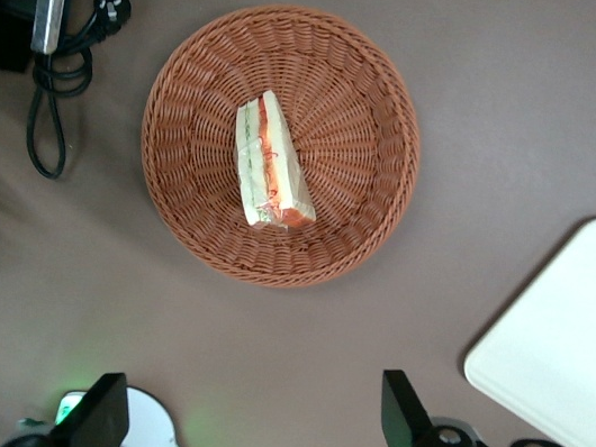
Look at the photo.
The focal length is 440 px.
camera depth of the point at 279,412 = 59.2 cm.
the point at 241,71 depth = 47.9 cm.
the point at 363,11 depth value = 46.8 cm.
viewer distance to the point at 237,122 = 46.6 cm.
the point at 210,183 range from camera = 51.4 cm.
estimated depth of the point at 460,174 = 49.7 cm.
the point at 306,362 distance from viewpoint = 57.1 cm.
